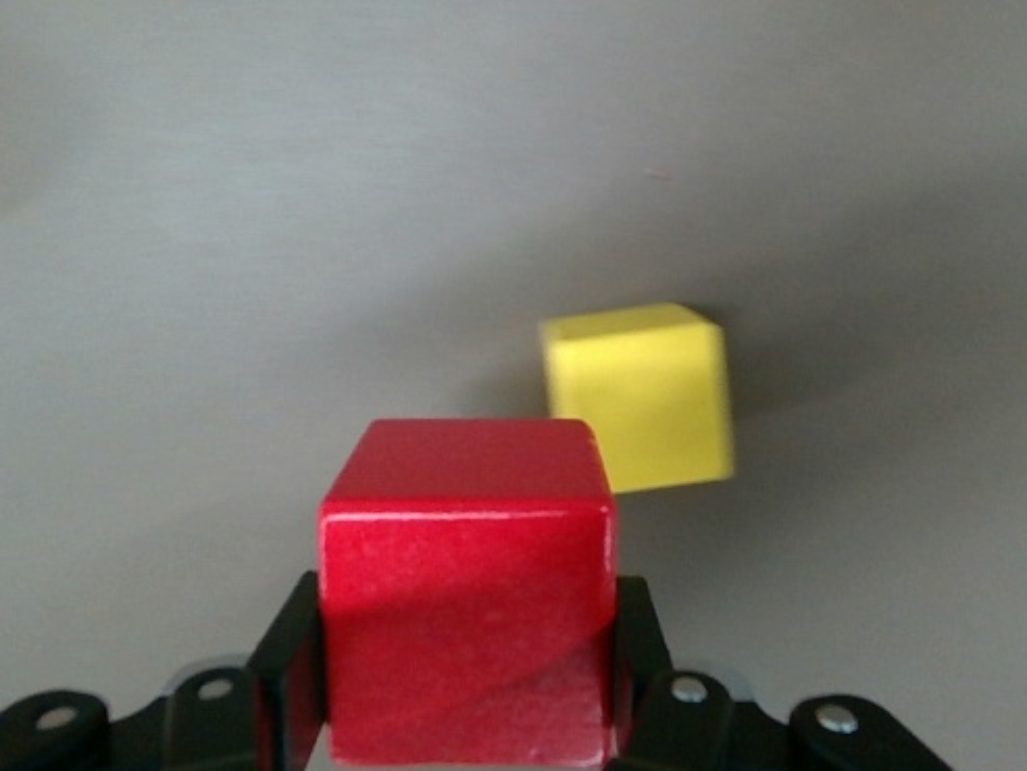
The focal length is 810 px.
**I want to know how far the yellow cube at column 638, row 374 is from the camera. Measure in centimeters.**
I'd estimate 24.9 cm.

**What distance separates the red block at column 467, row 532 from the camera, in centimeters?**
Roughly 13.8 cm.

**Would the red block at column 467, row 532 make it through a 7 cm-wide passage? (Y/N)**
Y

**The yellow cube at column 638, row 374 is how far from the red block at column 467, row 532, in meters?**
Somewhere around 0.121 m.

